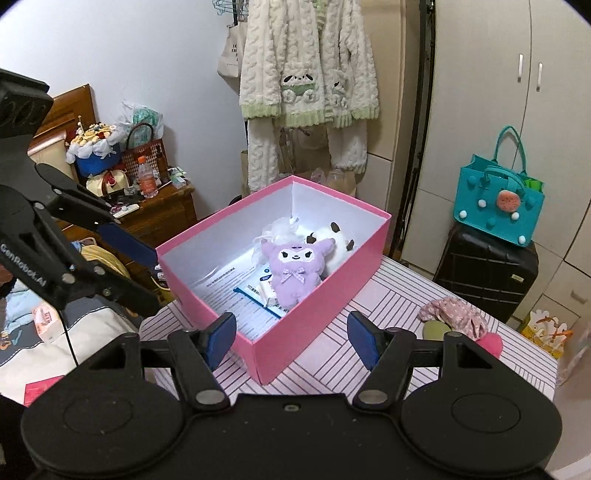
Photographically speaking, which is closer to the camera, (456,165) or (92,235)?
(456,165)

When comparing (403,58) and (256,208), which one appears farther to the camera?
(403,58)

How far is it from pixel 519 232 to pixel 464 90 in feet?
1.642

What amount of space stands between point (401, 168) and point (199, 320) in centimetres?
117.2

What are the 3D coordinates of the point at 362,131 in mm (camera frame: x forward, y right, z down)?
(1104, 319, -549)

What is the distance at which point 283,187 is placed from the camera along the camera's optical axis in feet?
1.569

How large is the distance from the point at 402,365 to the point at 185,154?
1.467 m

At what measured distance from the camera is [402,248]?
1191mm

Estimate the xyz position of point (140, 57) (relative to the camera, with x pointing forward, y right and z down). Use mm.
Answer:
(862, -679, -897)

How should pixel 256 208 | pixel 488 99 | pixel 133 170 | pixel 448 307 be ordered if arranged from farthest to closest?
pixel 133 170
pixel 488 99
pixel 256 208
pixel 448 307

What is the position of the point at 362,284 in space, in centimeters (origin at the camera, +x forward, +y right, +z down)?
(41.3, 11.0, 4.5)

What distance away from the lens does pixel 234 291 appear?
0.415 metres

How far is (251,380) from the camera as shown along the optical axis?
0.309m

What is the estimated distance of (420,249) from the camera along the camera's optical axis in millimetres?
1125

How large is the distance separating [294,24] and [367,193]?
87.7 cm

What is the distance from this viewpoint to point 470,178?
2.203 ft

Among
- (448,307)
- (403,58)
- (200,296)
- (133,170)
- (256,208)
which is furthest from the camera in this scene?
(133,170)

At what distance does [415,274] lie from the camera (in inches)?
17.41

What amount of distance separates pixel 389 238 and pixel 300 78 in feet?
3.135

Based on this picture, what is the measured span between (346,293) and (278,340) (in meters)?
0.139

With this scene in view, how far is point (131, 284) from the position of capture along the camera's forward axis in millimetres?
143

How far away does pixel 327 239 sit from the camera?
0.389m

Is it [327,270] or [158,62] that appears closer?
[327,270]
